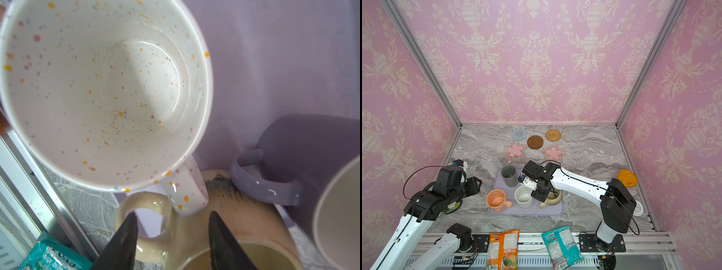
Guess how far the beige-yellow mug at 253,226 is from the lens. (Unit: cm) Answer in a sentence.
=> From where the picture was taken, the beige-yellow mug at 253,226 is about 10.4 cm away.
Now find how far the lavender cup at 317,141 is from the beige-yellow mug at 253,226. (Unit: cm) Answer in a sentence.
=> The segment joining the beige-yellow mug at 253,226 and the lavender cup at 317,141 has a length of 6.9 cm.
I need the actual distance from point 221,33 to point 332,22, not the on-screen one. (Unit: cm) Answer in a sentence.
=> The Euclidean distance from point 221,33 to point 332,22 measures 9.7 cm.
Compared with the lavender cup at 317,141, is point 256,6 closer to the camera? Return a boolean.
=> False
